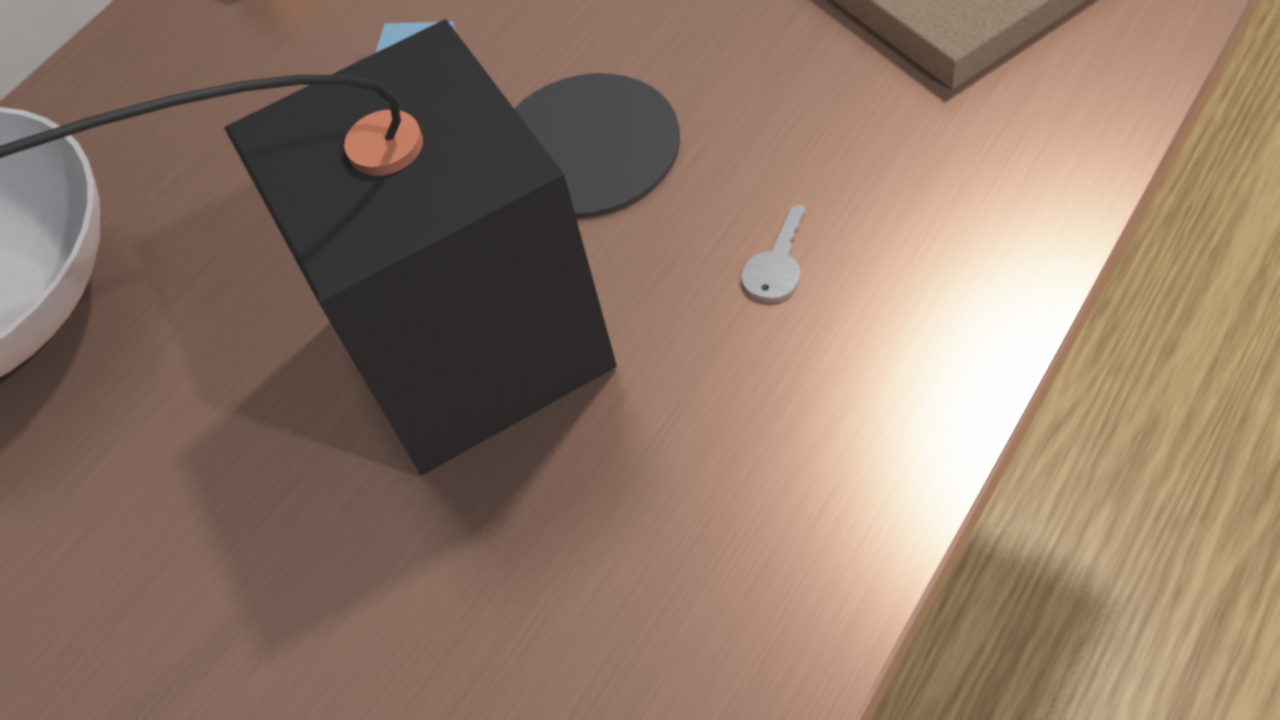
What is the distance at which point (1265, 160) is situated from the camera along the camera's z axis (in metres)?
1.430

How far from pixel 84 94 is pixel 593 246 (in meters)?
0.344

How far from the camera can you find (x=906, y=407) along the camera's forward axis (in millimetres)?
561

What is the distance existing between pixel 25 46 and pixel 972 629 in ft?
3.281

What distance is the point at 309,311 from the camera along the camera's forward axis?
2.092 feet

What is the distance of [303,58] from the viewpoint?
74.3 cm

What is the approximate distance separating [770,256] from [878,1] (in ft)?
0.548

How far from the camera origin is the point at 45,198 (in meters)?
0.682

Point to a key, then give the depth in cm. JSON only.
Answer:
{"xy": [775, 265], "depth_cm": 60.9}

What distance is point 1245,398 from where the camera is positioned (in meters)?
1.272

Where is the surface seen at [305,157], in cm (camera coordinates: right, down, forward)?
(-13.3, -8.0, 50.1)

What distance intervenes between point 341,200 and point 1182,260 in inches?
44.58

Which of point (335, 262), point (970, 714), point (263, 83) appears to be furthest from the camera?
point (970, 714)

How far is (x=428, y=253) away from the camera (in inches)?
18.62

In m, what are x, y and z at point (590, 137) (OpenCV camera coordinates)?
(-0.026, -0.118, 0.672)

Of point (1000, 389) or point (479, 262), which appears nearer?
point (479, 262)

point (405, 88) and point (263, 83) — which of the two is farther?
point (405, 88)

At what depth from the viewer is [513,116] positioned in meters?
0.498
